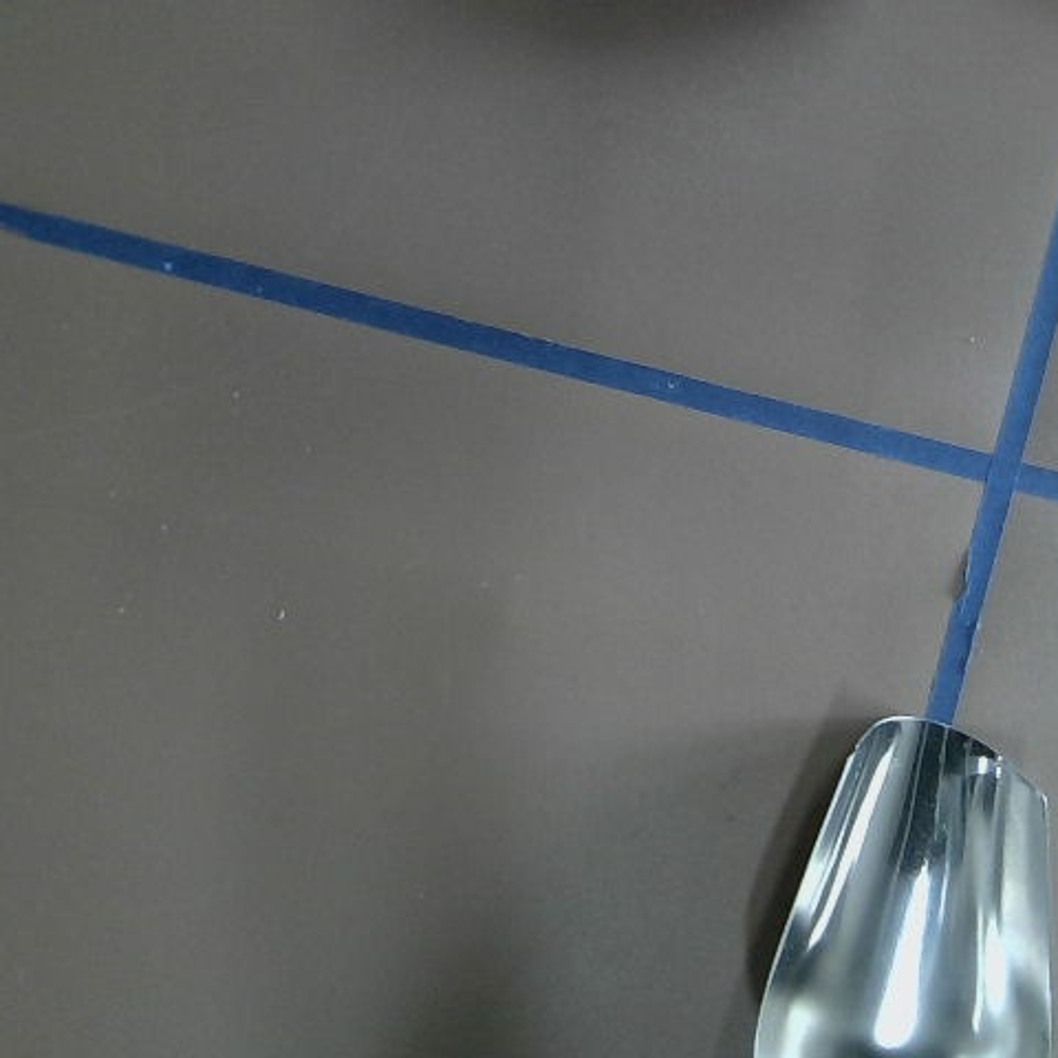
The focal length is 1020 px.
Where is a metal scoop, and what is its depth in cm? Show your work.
Position in the image: (913, 946)
Endpoints: (801, 888), (1048, 888)
Size in the image = 1048 − 801 = 247 px
Actual size ≈ 8.3 cm
Distance from the camera = focal length × actual size ÷ size in the image = 1020 × 8.3 ÷ 247 = 34.3 cm
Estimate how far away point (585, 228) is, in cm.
34.1
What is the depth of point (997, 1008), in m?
0.329
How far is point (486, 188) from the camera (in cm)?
33.8
